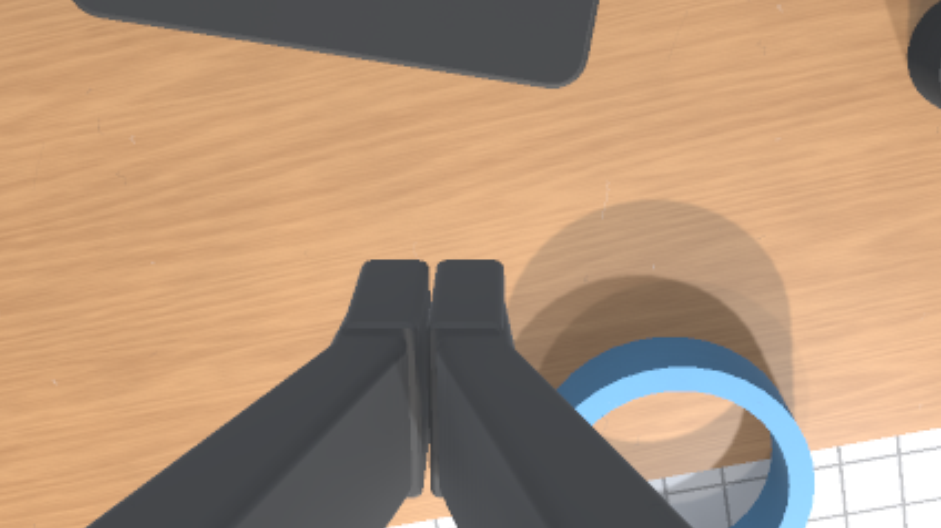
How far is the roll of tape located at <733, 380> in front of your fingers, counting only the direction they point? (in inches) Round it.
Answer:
7
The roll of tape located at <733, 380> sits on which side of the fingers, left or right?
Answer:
right
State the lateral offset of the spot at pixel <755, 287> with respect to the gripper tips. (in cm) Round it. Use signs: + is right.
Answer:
9
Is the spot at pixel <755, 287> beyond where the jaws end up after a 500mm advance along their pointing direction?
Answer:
no
